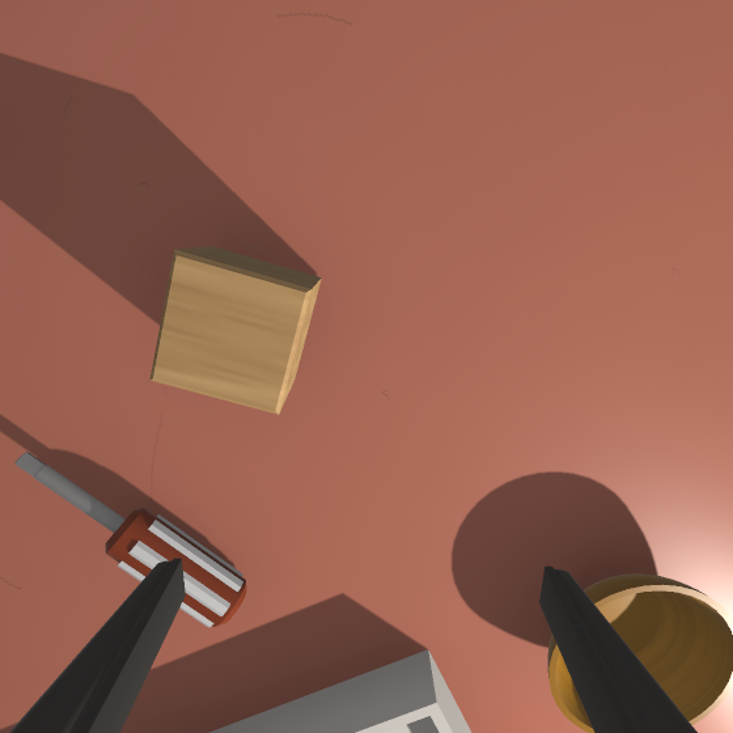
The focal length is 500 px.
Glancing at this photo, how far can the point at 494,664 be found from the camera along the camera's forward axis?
0.856ft

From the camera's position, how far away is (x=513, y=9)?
18.5 centimetres

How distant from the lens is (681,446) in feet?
0.756

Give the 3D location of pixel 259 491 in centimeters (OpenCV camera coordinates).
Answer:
(-5.0, 5.8, 23.4)

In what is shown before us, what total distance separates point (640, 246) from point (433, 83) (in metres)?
0.106

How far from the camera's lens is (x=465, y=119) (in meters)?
0.194

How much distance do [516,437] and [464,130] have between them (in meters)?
0.132

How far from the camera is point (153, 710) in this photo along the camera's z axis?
26.7 cm

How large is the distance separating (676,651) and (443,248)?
0.747 feet

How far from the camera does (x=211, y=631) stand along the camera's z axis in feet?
0.833

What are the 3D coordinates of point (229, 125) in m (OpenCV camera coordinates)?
(-0.053, -0.093, 0.194)

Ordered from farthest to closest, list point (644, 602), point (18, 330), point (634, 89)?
point (644, 602) > point (18, 330) > point (634, 89)

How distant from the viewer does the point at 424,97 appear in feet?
0.630

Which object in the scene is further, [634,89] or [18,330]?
[18,330]

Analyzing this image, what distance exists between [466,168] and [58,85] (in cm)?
15.8

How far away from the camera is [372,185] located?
20.0cm

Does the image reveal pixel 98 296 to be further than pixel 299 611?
No
